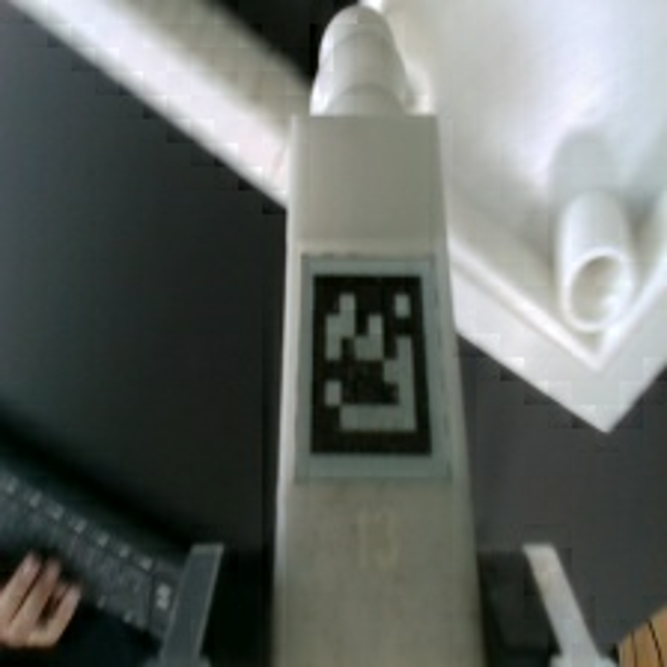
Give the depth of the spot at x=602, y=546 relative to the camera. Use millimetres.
Approximately 370 millimetres

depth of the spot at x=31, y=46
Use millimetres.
Approximately 265 millimetres

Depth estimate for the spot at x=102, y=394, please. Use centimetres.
Approximately 39.3 centimetres

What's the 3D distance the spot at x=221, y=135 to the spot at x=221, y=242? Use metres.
Approximately 0.075 metres

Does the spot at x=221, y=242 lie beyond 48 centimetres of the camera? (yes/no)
No

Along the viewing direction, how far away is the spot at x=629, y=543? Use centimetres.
Approximately 36.3 centimetres

